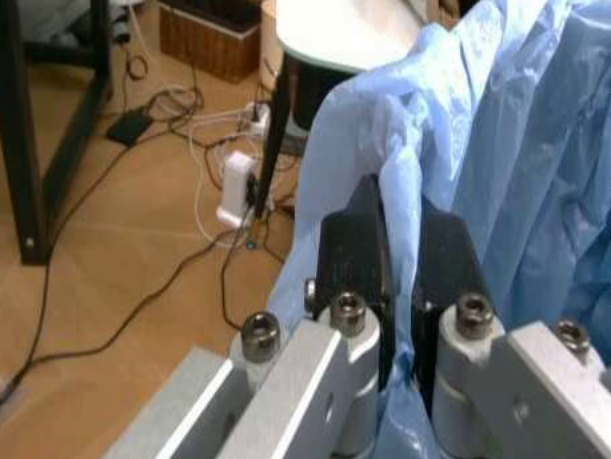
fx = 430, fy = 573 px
please estimate depth for the surface at (95, 362)
a: 101cm b: 56cm c: 182cm
a
From this vantage point, how far off is the surface at (522, 299)?
a: 19cm b: 37cm
a
how about the surface at (246, 203), is it farther than 200cm from the camera
a: No b: Yes
a
Could you estimate how far the surface at (76, 411) is from the camera?
a: 94cm b: 56cm c: 158cm d: 33cm
a
What's the camera's distance to the surface at (3, 130)?
a: 96cm b: 165cm
a
Is it the surface at (386, 166) or the surface at (55, 443) that's farther from the camera?
a: the surface at (386, 166) b: the surface at (55, 443)
b
Please determine how far apart the surface at (3, 130) and the surface at (95, 362) are.
a: 42cm b: 25cm c: 15cm
a
